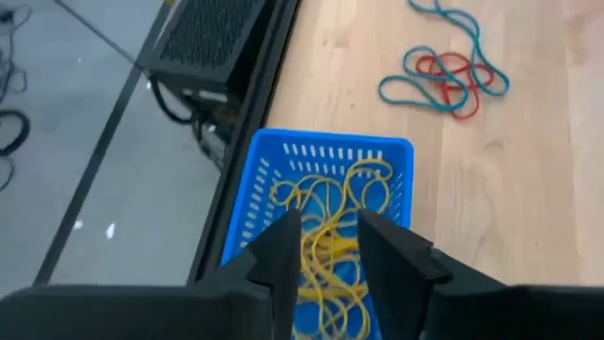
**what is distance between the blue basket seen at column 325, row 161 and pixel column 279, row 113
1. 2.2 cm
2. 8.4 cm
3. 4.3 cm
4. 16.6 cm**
2.

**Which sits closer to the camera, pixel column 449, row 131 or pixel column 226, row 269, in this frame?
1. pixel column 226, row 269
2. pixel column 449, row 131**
1.

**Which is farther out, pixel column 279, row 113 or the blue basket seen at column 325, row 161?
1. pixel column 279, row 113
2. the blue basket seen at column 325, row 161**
1.

